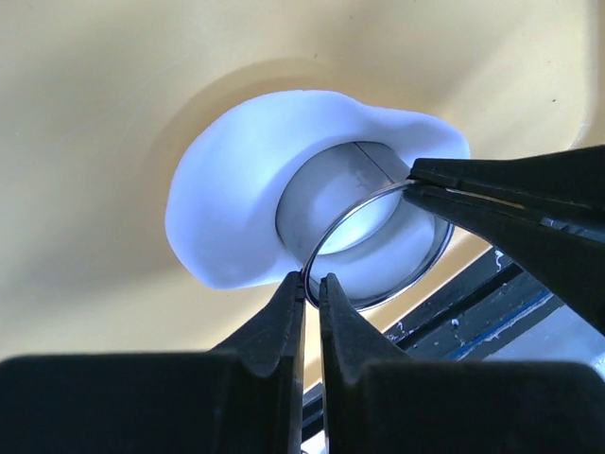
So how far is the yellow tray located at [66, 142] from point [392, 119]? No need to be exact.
about 10 cm
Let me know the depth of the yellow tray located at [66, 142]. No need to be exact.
about 11 cm
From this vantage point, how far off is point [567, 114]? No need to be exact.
about 19 cm
